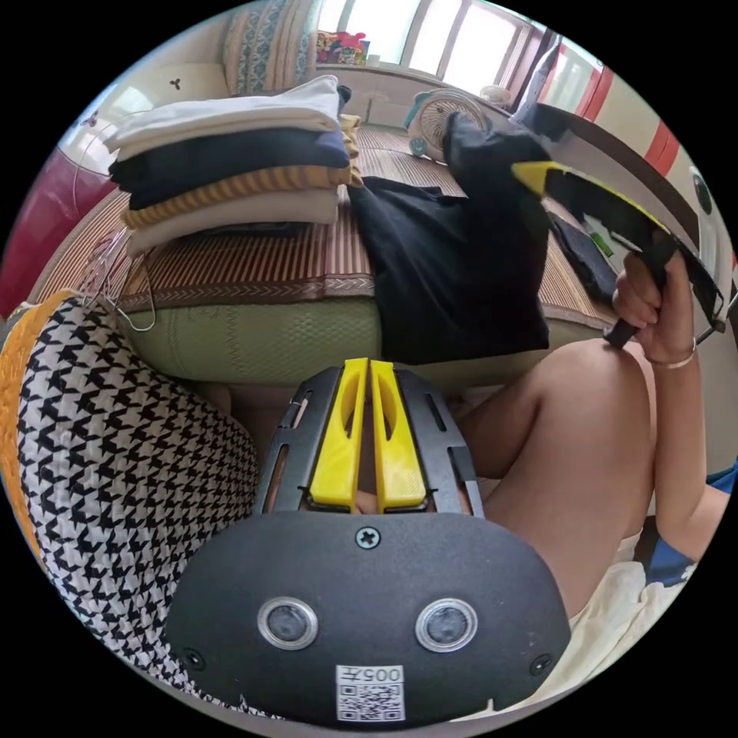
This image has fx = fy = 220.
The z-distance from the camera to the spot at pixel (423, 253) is 0.275 m.
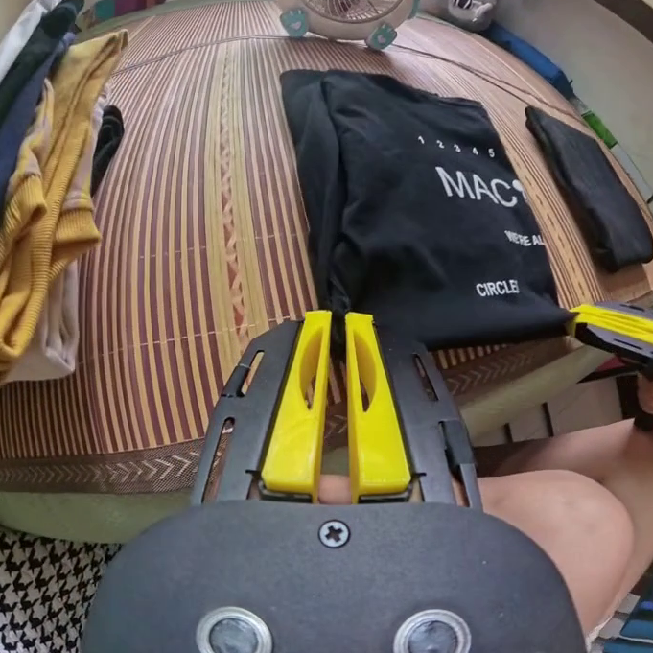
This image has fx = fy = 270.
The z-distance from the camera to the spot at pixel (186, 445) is 0.174 m.
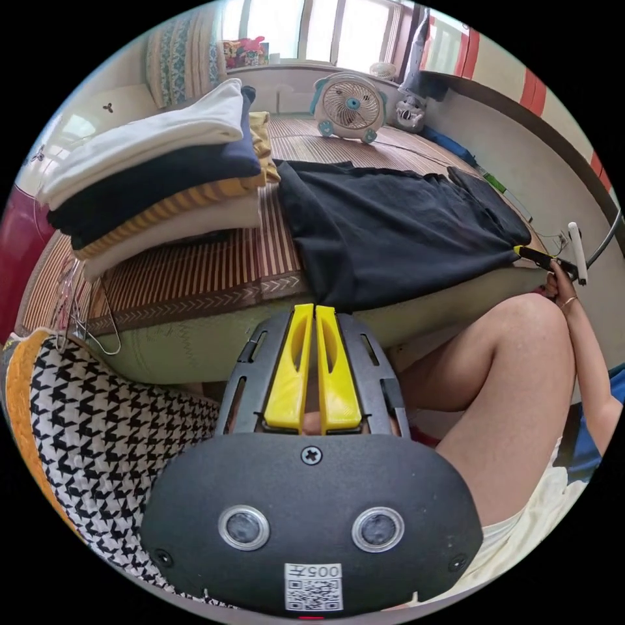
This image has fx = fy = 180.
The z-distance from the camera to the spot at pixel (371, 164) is 0.414 m.
